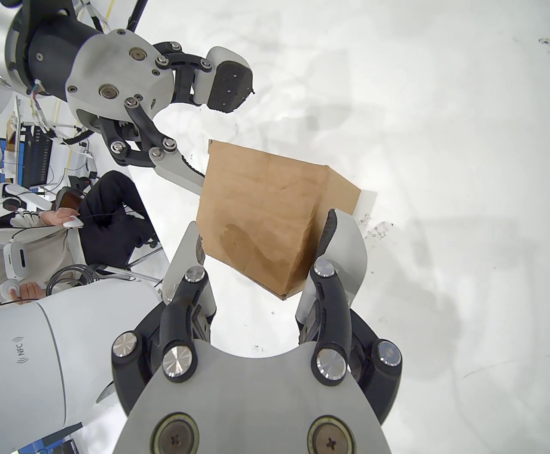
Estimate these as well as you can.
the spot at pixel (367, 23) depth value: 6.5 in
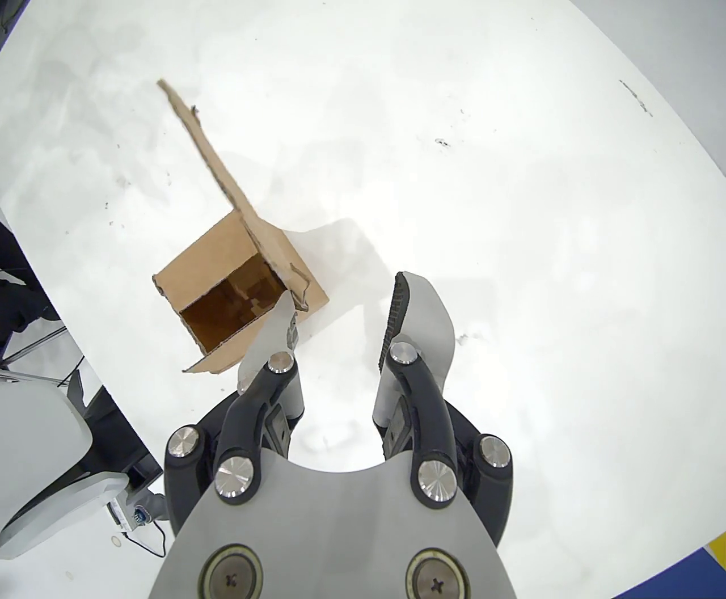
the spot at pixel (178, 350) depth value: 11.3 in
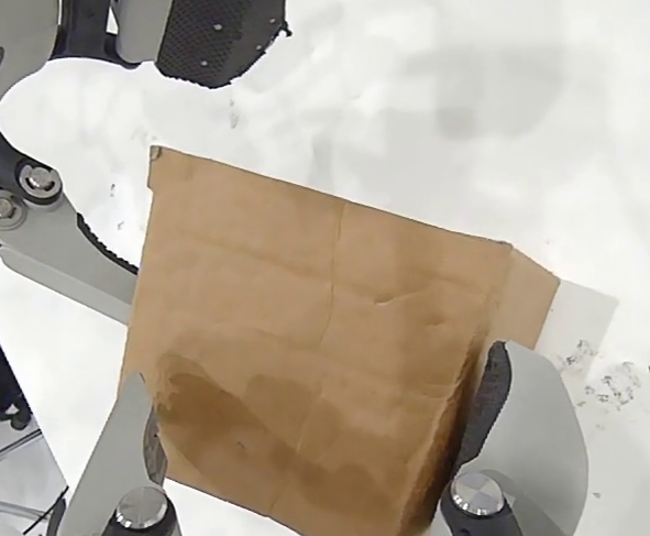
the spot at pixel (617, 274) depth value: 6.4 in
